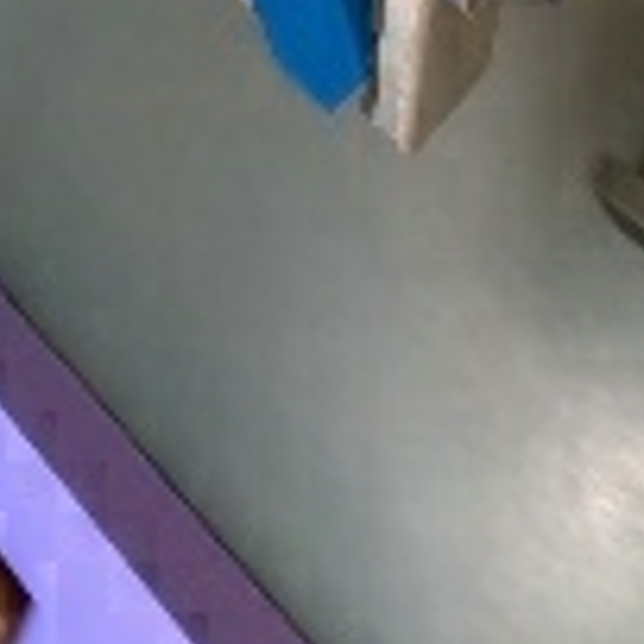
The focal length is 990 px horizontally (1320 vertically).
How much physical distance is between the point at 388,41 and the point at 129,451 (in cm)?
19.2

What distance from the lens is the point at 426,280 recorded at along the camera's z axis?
0.281 meters

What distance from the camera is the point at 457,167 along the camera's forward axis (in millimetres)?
279

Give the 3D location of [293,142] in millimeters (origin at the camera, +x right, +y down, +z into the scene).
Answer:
(-9, -41, 299)

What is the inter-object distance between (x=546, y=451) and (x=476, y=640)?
0.042m

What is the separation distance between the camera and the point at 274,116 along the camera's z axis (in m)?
0.302

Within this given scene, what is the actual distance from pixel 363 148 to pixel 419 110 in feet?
0.509

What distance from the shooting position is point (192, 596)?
0.850ft

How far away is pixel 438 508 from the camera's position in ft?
0.904

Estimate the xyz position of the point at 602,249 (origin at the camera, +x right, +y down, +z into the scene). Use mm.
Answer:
(74, -15, 262)

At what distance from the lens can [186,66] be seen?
31.6 centimetres

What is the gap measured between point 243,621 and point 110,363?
0.283ft

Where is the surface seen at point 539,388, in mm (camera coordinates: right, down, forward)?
(58, 13, 267)

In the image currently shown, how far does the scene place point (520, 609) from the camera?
266mm

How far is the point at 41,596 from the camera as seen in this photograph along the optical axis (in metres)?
0.259

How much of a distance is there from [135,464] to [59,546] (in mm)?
44

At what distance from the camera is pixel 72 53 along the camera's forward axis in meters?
0.334

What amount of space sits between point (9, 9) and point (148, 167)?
78mm
